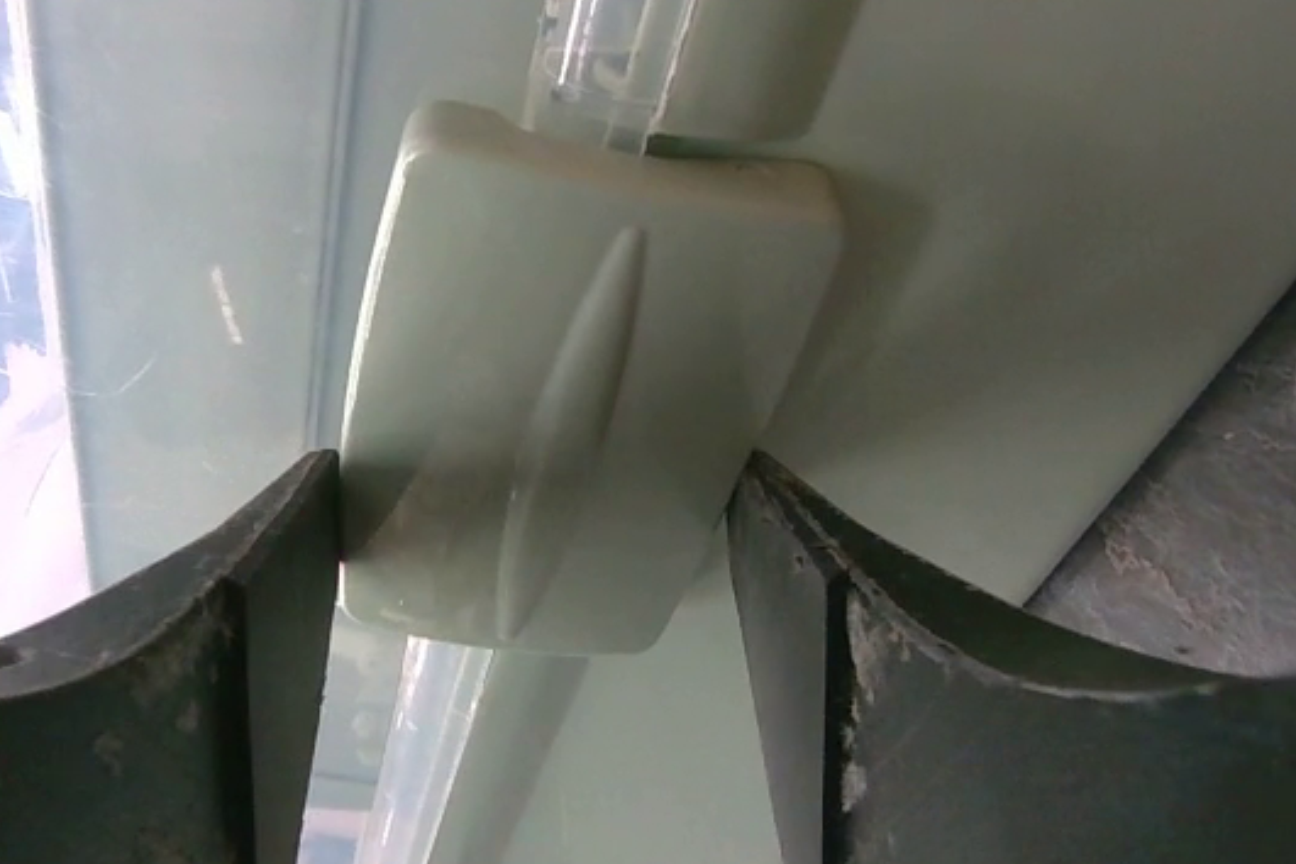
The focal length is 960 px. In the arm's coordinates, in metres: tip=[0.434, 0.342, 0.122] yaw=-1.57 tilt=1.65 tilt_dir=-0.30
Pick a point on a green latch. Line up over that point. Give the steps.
Green latch: pixel (579, 379)
Spot straight below the gripper: (1142, 597)
Gap right in the picture ≈ 0.027 m, ignoring height (the point only appears left of the landing spot because of the viewpoint)
Gap up in the picture ≈ -0.013 m, ignoring height (the point only appears above the landing spot because of the viewpoint)
Picture right, in the arm's axes = (cos(yaw), sin(yaw)) = (cos(-1.57), sin(-1.57)) = (0.001, -1.000)
Picture up, in the arm's axes = (-sin(yaw), cos(yaw)) = (1.000, 0.001)
Move = gap right × picture right + gap up × picture up = 0.027 × (0.001, -1.000) + (-0.013) × (1.000, 0.001) = (-0.013, -0.027) m
Goal = tip + move = (0.434, 0.342) + (-0.013, -0.027) = (0.421, 0.315) m
Distance to move = √((-0.013)² + (-0.027)²) = 0.030 m
Lined up to begin with (within 0.02 m)? 0.030 ≥ 0.02, so no
